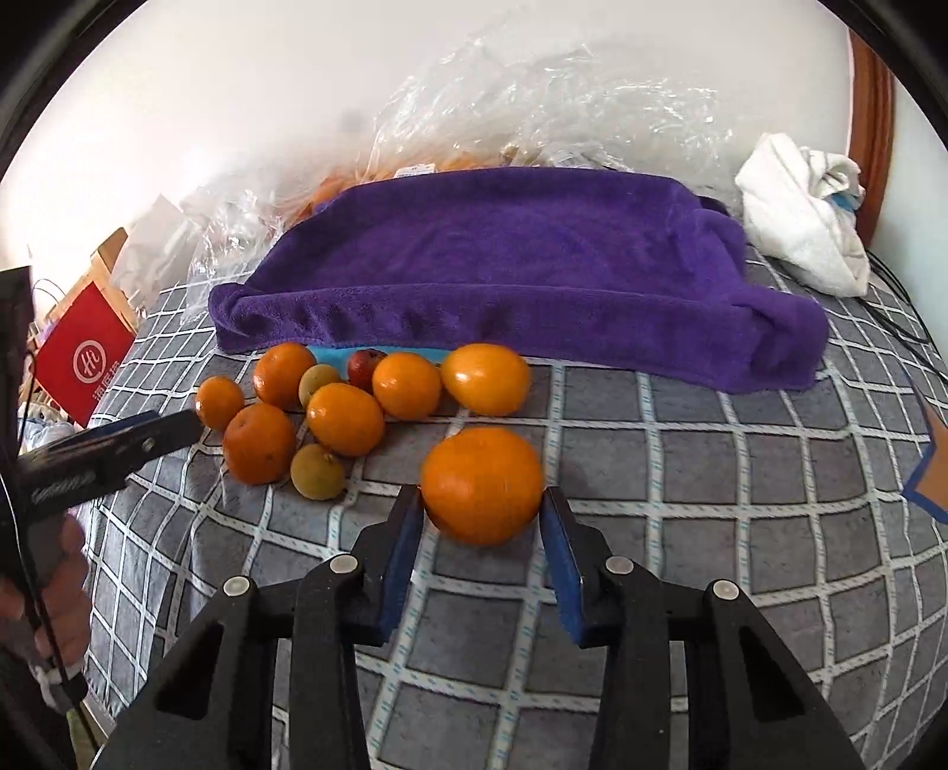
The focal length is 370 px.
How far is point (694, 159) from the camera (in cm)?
28.8
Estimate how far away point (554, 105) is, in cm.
30.2
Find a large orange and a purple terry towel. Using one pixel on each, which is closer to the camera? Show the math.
Large orange: pixel (481, 480), depth ≈ 10.2 cm
Purple terry towel: pixel (607, 268), depth ≈ 21.2 cm
Comparison: 10.2 < 21.2
Closer: large orange
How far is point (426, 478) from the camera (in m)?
0.112
